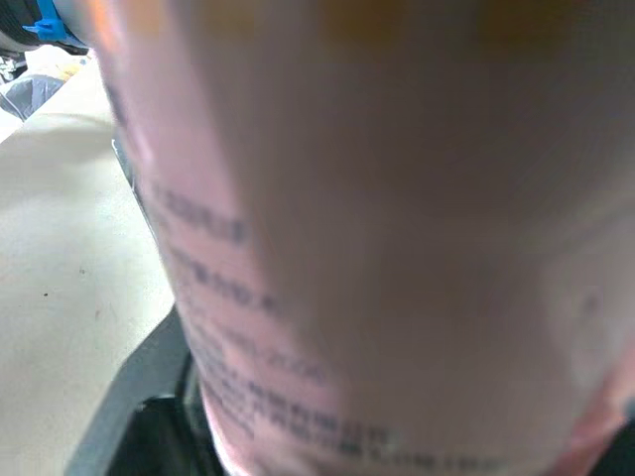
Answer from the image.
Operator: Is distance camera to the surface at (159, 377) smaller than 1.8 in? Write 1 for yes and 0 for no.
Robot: 0
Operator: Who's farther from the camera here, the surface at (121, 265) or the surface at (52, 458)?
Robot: The surface at (121, 265)
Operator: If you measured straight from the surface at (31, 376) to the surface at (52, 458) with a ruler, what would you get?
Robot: 1.1 in
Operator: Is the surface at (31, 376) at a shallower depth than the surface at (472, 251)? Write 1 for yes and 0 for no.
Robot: 0
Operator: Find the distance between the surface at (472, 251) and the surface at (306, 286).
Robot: 0.8 in
